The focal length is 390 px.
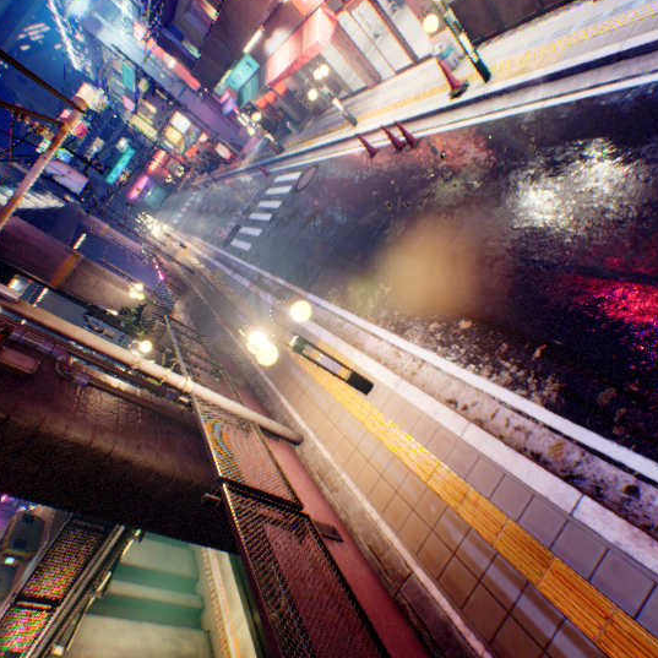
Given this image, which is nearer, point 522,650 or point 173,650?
point 522,650

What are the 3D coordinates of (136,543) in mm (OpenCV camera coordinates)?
(-8206, 9092, 16800)

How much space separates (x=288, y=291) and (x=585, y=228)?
7530 mm

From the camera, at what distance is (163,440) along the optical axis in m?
7.76

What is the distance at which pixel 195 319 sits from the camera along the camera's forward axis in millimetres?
15415

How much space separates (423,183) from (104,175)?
78635 millimetres

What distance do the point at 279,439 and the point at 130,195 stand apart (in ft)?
261

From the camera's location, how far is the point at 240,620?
47.4 feet

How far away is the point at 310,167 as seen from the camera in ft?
52.2

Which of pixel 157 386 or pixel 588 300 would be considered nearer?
pixel 588 300

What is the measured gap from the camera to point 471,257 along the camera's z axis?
6.60m

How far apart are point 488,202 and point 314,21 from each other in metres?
9.59

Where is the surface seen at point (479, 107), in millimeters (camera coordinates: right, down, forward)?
(3379, -5000, 8738)

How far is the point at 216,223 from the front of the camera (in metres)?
24.6

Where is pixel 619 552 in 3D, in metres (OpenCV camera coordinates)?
(2.39, 1.83, 3.37)

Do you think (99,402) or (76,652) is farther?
(76,652)

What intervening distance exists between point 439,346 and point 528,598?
3296 mm

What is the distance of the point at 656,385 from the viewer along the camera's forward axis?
392cm

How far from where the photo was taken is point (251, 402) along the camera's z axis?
816 centimetres

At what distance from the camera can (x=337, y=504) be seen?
5.71 metres

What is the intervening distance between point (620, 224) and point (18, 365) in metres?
9.26

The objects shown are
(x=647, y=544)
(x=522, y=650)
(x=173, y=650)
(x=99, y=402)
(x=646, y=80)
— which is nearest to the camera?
(x=647, y=544)

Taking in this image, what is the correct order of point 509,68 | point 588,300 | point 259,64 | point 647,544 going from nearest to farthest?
point 647,544 < point 588,300 < point 509,68 < point 259,64
